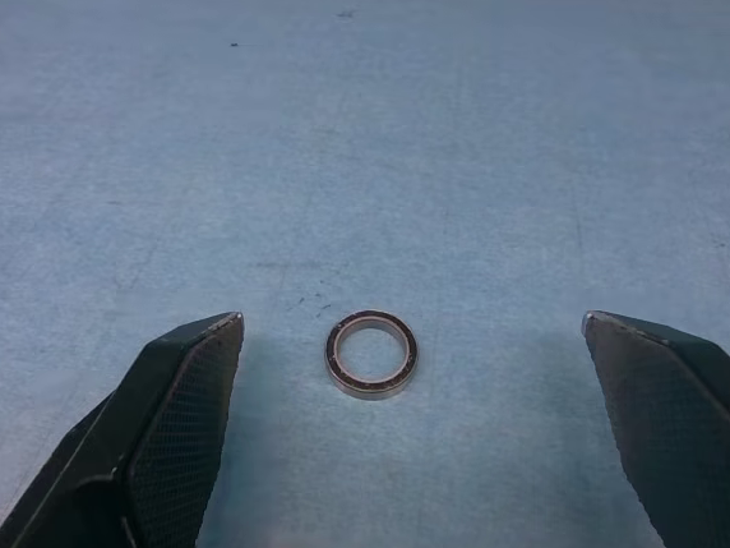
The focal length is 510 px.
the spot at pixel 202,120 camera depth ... 17.3 cm
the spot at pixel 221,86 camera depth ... 18.6 cm
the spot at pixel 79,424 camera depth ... 6.4 cm
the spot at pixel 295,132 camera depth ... 17.0 cm
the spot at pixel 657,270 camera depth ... 13.9 cm
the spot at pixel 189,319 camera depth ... 12.3 cm
